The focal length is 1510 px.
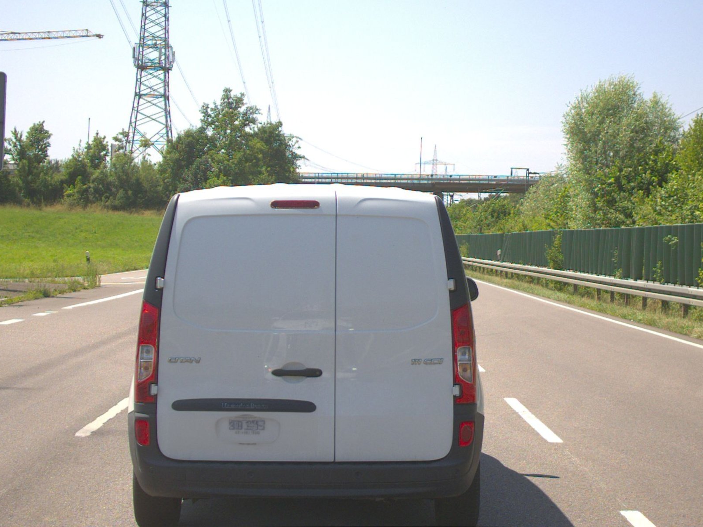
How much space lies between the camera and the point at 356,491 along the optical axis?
22.9ft

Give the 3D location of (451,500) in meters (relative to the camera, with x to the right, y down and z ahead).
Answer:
(0.47, 1.11, 7.06)

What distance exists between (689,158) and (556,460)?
137 ft

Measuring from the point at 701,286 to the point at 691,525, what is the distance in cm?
2150

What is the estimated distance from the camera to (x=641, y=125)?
2036 inches

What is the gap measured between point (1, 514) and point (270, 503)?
6.41 feet

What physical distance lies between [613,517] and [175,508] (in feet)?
7.82

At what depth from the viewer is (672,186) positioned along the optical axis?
46.6 m

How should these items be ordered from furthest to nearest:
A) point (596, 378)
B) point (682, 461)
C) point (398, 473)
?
point (596, 378) > point (682, 461) > point (398, 473)

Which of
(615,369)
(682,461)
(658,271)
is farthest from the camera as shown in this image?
(658,271)

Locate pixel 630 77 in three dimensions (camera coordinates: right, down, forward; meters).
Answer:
(9.93, -6.58, 53.43)

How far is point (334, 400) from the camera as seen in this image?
7112 mm

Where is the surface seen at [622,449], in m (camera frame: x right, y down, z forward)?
(2.00, 1.36, 11.09)

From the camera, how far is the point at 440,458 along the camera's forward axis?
23.4 ft

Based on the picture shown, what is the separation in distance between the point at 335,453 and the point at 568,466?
3.45m

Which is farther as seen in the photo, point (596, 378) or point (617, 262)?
point (617, 262)

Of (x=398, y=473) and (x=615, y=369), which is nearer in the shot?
(x=398, y=473)

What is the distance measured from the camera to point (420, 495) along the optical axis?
23.0 feet

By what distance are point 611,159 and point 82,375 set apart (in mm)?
39553

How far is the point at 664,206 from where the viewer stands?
146 feet

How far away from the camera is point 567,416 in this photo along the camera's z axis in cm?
1299

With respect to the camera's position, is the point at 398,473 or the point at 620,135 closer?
the point at 398,473

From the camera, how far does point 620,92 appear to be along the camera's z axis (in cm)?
5334
